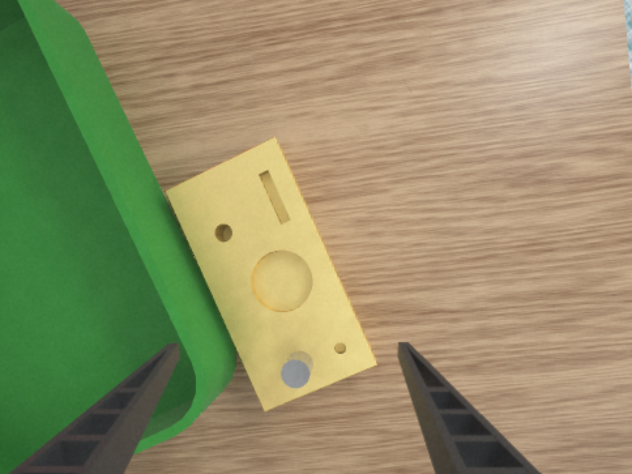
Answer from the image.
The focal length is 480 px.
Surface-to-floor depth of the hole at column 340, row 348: 0.005 m
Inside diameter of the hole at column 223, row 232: 0.009 m
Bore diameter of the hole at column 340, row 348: 0.006 m
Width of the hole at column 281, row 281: 0.031 m
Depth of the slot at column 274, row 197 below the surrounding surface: 0.006 m
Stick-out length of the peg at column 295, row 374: 0.020 m
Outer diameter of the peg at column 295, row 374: 0.013 m
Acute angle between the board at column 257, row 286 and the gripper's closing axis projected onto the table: 66 deg
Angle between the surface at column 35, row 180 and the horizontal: 0 deg
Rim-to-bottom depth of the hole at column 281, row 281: 0.007 m
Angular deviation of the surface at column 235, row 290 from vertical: 90 deg
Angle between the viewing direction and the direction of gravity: 5 deg
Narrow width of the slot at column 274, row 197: 0.005 m
